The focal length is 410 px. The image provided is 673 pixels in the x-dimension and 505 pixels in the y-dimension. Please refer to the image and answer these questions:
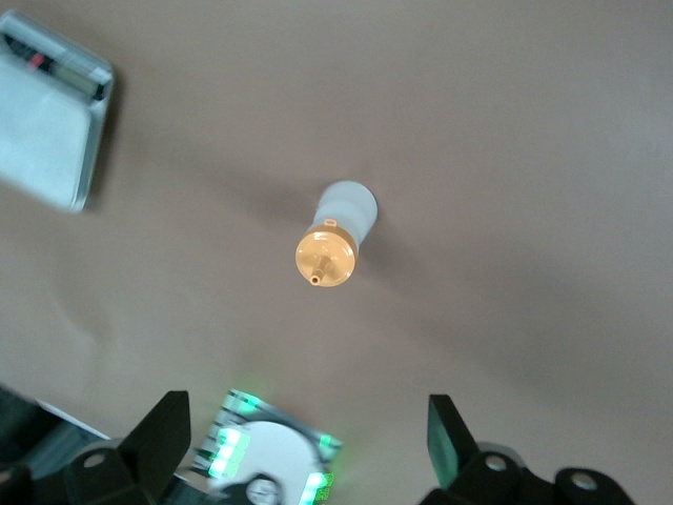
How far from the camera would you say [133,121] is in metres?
0.510

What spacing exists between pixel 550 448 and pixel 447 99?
0.498 metres

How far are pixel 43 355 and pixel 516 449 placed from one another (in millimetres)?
790

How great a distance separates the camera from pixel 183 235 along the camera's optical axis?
558 millimetres

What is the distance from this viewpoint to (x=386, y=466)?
0.646 meters

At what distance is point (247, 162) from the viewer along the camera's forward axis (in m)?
0.501

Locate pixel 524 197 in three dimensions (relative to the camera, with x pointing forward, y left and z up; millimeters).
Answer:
(453, -207, 64)

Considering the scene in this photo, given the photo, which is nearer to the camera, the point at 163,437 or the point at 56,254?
the point at 163,437

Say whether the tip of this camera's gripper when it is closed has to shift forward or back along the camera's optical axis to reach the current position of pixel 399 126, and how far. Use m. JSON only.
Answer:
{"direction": "forward", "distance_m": 0.287}

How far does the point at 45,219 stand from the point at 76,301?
136 mm

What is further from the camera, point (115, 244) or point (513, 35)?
point (115, 244)

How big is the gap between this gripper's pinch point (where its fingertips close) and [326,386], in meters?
0.466

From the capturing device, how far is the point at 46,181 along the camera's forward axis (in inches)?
20.69

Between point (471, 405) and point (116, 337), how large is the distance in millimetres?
560

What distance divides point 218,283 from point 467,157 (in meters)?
0.370

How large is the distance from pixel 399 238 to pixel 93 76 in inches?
16.22

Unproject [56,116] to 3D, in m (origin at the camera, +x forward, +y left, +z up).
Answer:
(0.488, 0.342, 0.167)

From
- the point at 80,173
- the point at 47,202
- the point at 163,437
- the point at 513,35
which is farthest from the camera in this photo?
the point at 47,202

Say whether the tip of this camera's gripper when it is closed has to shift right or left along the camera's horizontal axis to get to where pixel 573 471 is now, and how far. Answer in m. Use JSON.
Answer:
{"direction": "right", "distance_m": 0.069}

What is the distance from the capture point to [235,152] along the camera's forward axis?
1.638ft

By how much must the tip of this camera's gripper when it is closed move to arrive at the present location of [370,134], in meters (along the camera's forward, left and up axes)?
(0.296, -0.046, 0.196)

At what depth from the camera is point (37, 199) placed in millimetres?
583

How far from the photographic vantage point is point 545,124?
42.2 centimetres

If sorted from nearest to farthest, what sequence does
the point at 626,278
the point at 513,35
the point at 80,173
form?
the point at 513,35 → the point at 626,278 → the point at 80,173

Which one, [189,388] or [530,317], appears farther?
[189,388]

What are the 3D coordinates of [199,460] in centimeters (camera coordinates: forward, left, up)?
(72.4, 25.1, -36.9)

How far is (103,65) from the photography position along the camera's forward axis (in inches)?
18.57
